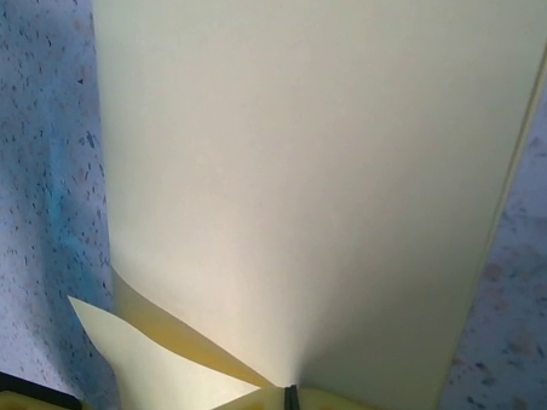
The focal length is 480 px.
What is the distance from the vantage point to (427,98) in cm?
6.3

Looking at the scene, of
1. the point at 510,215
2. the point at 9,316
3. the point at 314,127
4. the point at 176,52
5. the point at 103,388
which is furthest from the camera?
the point at 9,316

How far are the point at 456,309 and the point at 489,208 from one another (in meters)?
0.01

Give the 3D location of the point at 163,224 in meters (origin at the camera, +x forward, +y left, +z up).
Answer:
(0.117, 0.027, -0.005)

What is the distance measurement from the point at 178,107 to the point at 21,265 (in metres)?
0.15

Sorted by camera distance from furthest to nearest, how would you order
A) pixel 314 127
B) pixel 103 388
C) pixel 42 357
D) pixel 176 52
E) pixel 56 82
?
pixel 42 357 → pixel 103 388 → pixel 56 82 → pixel 176 52 → pixel 314 127

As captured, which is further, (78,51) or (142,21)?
(78,51)

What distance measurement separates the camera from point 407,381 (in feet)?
0.24

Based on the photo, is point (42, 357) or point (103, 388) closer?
point (103, 388)

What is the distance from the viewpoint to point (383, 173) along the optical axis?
0.229ft

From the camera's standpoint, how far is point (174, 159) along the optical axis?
10.8 centimetres

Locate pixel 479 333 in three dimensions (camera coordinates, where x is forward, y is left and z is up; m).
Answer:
(0.063, -0.028, -0.018)

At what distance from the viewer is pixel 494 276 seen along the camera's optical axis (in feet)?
0.20

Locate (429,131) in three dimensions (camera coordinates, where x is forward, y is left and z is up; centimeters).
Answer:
(6.4, -2.1, 1.0)

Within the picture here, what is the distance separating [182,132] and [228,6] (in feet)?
0.09

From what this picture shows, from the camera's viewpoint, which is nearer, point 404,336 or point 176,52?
point 404,336

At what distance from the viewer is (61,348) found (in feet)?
0.64

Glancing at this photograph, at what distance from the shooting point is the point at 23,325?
0.23 m

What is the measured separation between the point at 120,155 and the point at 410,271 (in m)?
0.09

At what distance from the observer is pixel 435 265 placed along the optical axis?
0.217ft

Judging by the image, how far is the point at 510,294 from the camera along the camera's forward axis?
0.06 metres

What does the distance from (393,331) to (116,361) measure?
106mm

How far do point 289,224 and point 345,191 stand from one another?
14mm
